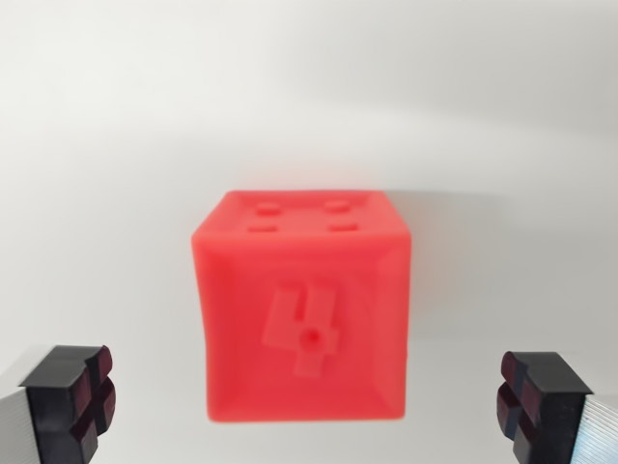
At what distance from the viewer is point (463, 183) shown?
6.51 inches

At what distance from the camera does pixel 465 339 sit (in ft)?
0.599

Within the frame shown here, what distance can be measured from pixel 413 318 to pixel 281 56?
102 mm

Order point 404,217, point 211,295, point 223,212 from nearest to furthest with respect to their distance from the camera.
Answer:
point 211,295, point 223,212, point 404,217

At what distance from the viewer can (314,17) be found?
150 mm

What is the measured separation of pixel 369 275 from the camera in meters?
0.127

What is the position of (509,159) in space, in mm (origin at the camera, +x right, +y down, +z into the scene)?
(64, -24, 163)

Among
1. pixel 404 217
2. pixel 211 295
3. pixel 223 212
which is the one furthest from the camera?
pixel 404 217

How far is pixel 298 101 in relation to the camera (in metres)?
0.157

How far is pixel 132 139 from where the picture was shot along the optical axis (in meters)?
0.160

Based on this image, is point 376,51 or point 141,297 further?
point 141,297

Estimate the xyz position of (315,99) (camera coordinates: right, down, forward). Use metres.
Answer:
(-0.001, -0.043, 0.157)

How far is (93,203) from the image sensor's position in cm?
16.6

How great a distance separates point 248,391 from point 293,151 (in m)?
0.077

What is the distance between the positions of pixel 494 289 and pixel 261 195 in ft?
0.295

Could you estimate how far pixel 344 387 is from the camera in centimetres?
13.3

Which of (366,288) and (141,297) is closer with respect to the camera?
(366,288)

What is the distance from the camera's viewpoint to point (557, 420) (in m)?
0.089

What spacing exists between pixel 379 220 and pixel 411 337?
64mm

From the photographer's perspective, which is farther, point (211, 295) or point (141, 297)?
point (141, 297)

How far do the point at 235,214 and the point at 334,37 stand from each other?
0.063 metres

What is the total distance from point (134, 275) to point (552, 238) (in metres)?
0.147

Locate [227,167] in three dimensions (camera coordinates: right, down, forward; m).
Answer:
(-0.030, -0.022, 0.163)
